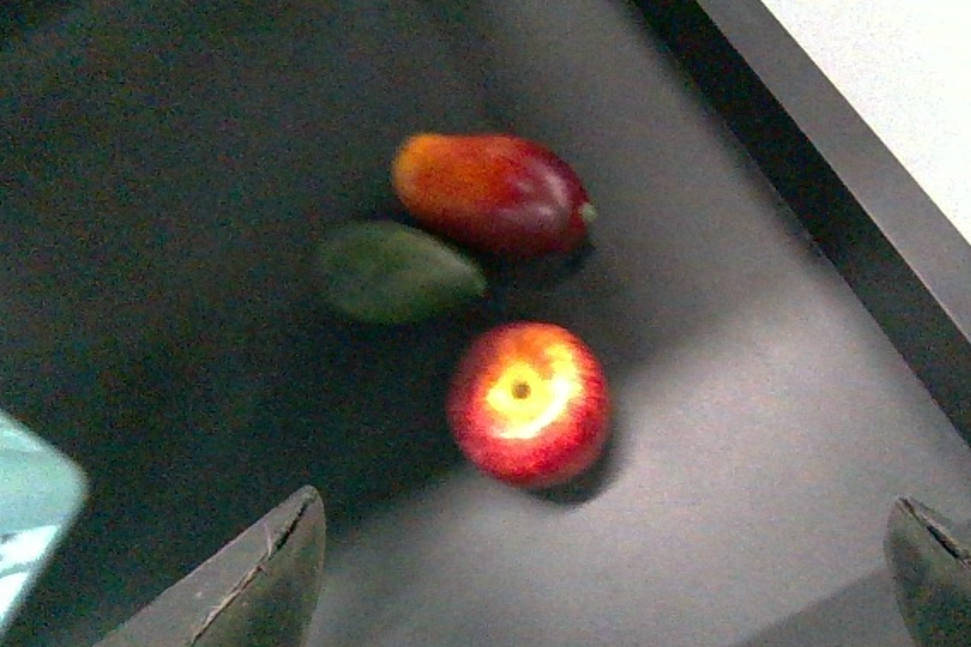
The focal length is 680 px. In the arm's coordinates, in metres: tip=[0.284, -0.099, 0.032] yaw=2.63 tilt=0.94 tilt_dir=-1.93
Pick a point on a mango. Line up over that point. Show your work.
Mango: at (490, 190)
Going straight down, the gripper lands at: (666, 609)
Gap right in the picture ≈ -0.075 m
Gap up in the picture ≈ 0.200 m
Picture right, in the arm's axes = (cos(yaw), sin(yaw)) = (cos(2.63), sin(2.63)) = (-0.872, 0.490)
Picture up, in the arm's axes = (-sin(yaw), cos(yaw)) = (-0.490, -0.872)
Move = gap right × picture right + gap up × picture up = -0.075 × (-0.872, 0.490) + 0.200 × (-0.490, -0.872) = (-0.033, -0.211) m
New position = tip + move = (0.284, -0.099) + (-0.033, -0.211) = (0.251, -0.310) m
Distance to move = √((-0.033)² + (-0.211)²) = 0.214 m
Lined up before moving (within 0.02 m)? 0.214 ≥ 0.02, so no
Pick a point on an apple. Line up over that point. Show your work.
Apple: at (526, 403)
Going straight down, the gripper lands at: (666, 609)
Gap right in the picture ≈ -0.055 m
Gap up in the picture ≈ 0.085 m
Picture right, in the arm's axes = (cos(yaw), sin(yaw)) = (cos(2.63), sin(2.63)) = (-0.872, 0.490)
Picture up, in the arm's axes = (-sin(yaw), cos(yaw)) = (-0.490, -0.872)
Move = gap right × picture right + gap up × picture up = -0.055 × (-0.872, 0.490) + 0.085 × (-0.490, -0.872) = (0.006, -0.101) m
New position = tip + move = (0.284, -0.099) + (0.006, -0.101) = (0.290, -0.200) m
Distance to move = √(0.006² + (-0.101)²) = 0.101 m
Lined up before moving (within 0.02 m)? 0.101 ≥ 0.02, so no
